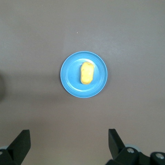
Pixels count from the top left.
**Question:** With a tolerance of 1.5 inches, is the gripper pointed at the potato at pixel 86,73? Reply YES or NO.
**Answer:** NO

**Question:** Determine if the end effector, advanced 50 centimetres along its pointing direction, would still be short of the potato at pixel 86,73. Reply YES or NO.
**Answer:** NO

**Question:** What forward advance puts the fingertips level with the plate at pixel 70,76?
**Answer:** 0.422 metres

